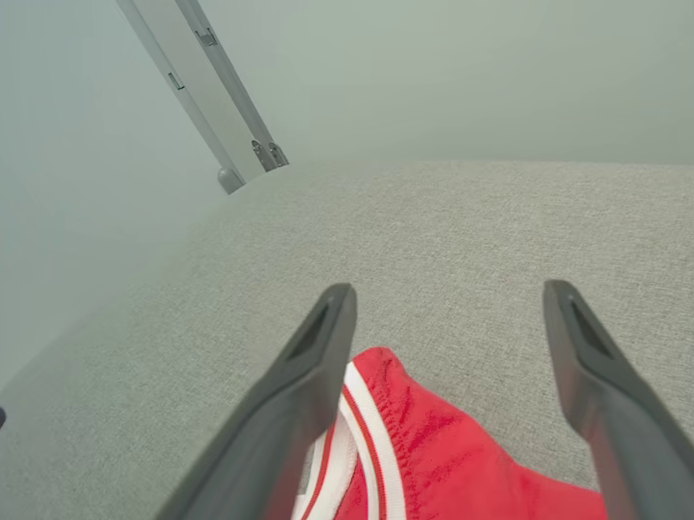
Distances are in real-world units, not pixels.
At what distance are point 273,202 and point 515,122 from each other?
1.369ft

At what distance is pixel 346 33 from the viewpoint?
0.837 meters

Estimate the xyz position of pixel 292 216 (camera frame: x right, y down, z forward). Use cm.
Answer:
(-5.8, -4.8, 53.4)

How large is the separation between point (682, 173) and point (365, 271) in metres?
0.282

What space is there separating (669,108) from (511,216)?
396mm

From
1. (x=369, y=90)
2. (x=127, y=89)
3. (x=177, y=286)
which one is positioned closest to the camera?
(x=177, y=286)

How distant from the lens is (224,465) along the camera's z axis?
0.067 metres

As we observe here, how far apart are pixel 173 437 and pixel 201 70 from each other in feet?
2.999

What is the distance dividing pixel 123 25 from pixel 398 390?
998 millimetres

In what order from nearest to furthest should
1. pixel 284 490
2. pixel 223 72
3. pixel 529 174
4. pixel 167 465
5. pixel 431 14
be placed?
1. pixel 284 490
2. pixel 167 465
3. pixel 529 174
4. pixel 431 14
5. pixel 223 72

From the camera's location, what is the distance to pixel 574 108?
661 millimetres

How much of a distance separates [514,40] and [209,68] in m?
0.688

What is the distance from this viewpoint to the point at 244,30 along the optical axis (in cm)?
98.5

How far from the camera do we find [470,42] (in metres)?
0.700

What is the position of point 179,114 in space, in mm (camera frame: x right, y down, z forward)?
(-347, -306, 1063)

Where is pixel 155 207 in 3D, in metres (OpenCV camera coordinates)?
(-0.384, -0.107, 1.043)

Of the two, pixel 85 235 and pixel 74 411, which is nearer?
pixel 74 411

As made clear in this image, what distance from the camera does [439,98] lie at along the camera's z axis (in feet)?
2.637

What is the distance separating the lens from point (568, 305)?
8.9cm

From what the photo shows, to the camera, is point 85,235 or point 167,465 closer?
point 167,465

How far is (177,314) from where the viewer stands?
0.474 m

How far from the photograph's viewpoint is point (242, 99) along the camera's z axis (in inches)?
44.54

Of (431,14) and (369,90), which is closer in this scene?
(431,14)
